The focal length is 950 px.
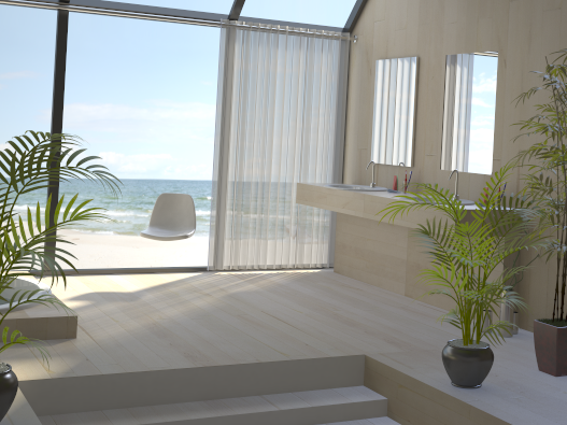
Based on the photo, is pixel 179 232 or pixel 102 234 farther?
pixel 102 234

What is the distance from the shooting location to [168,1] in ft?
58.5

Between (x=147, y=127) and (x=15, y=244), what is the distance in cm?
1403

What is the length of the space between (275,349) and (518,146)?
215cm

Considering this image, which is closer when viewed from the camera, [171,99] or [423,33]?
[423,33]

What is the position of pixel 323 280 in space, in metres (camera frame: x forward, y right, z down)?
(7.91, 0.33, 0.55)

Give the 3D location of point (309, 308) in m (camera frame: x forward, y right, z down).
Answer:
(6.66, 0.18, 0.65)

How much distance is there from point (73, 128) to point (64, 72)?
10.4 metres

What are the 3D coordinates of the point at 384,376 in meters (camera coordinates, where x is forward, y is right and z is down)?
(5.14, 0.54, 0.87)

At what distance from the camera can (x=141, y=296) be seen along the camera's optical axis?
688 cm

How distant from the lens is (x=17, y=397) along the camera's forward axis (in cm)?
434

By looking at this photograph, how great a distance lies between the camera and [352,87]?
8383 mm

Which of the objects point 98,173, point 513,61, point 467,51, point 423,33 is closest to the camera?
point 98,173

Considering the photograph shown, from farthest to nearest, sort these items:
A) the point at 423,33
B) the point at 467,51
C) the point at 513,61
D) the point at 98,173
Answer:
1. the point at 423,33
2. the point at 467,51
3. the point at 513,61
4. the point at 98,173

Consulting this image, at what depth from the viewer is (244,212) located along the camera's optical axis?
8.10 meters

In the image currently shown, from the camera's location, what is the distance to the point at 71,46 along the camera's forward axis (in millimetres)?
17508

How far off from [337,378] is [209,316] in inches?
49.2

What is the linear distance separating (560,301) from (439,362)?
1.09m

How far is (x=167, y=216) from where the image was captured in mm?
7627

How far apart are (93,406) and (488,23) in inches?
145

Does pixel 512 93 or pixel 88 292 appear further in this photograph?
pixel 88 292

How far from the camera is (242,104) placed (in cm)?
801

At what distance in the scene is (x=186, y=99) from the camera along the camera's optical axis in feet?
59.3
